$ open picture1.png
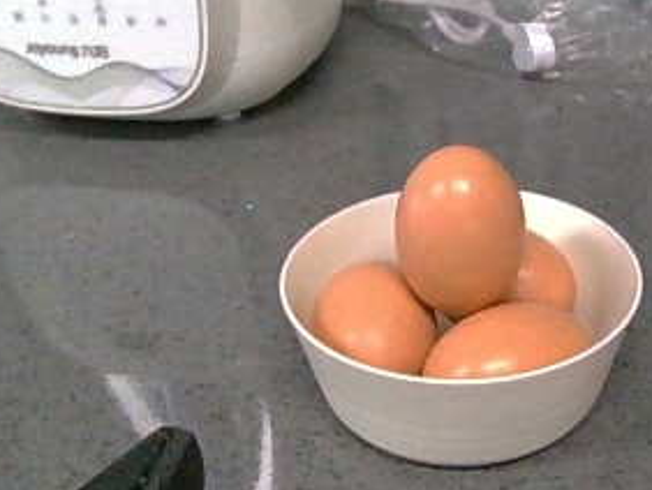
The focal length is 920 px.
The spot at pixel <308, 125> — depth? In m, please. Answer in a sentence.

I'd estimate 0.54 meters.

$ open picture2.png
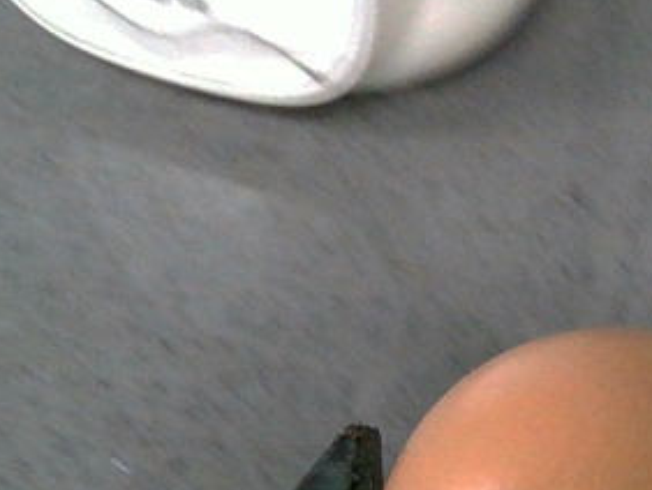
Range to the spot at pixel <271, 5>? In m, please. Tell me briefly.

Around 0.28 meters.

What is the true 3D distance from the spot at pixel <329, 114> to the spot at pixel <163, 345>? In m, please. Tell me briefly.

Straight line: 0.11 meters.

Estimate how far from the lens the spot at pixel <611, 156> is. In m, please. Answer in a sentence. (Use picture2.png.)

It's about 0.31 meters away.

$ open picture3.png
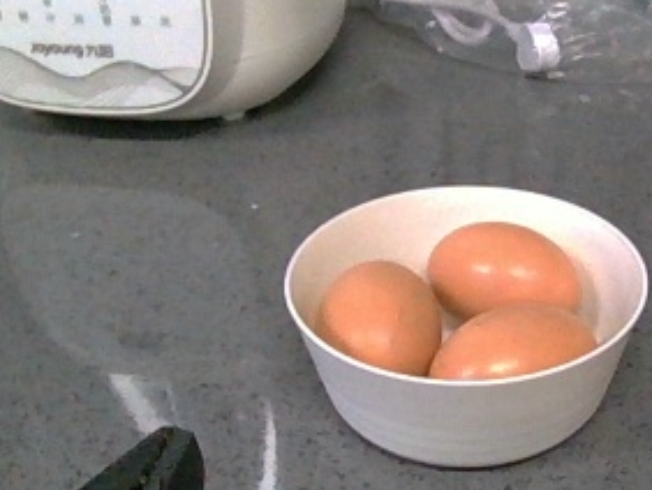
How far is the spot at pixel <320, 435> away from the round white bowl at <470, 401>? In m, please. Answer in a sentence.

That's roughly 0.07 meters.

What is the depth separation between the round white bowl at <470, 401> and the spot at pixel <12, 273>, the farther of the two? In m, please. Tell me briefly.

Just about 0.16 meters.

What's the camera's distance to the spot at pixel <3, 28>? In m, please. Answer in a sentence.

That's 0.50 meters.

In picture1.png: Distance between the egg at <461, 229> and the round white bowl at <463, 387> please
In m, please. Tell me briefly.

Close to 0.05 meters.

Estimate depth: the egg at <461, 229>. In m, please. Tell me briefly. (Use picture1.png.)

0.28 meters from the camera.

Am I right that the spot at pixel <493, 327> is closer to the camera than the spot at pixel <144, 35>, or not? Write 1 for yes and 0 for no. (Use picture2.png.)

1

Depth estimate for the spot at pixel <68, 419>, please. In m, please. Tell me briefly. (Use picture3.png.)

About 0.33 meters.

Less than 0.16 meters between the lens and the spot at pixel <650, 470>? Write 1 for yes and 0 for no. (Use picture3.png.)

0

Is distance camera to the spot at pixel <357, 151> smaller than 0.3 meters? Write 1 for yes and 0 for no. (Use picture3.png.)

0

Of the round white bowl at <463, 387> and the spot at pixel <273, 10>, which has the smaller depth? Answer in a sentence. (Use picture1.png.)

The round white bowl at <463, 387> is closer to the camera.

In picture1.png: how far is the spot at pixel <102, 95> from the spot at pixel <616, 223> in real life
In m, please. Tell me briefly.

Around 0.27 meters.

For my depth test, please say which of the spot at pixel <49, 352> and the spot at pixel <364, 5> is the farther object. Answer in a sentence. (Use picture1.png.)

The spot at pixel <364, 5> is further.

